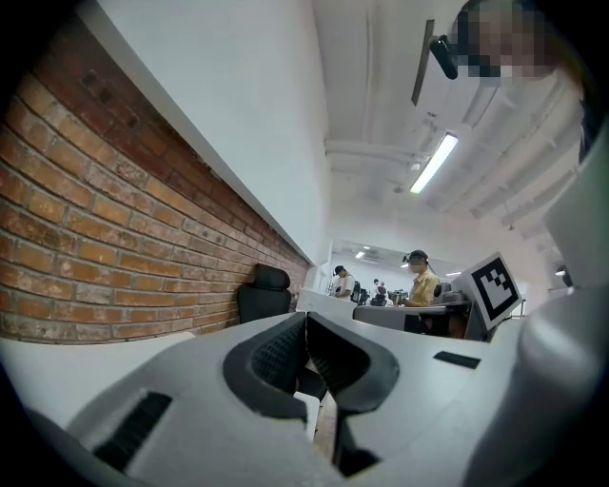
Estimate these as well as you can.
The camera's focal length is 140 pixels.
Please identify which of the spot at 380,132 and the spot at 401,230 is nearest the camera.
the spot at 380,132
Report the point-to-point distance between the spot at 401,230 and the spot at 395,190.
112 centimeters
Straight-line distance, the spot at 380,132 to the spot at 429,228?
255 centimeters
Which object lies further away from the lens, the spot at 429,228 or the spot at 317,173?
the spot at 429,228
The spot at 181,282 and the spot at 317,173: distance?
163 centimeters
Guess how far the spot at 181,282 is from the lens.
45 centimeters
How far does the camera sit from the spot at 395,190?
222 centimeters
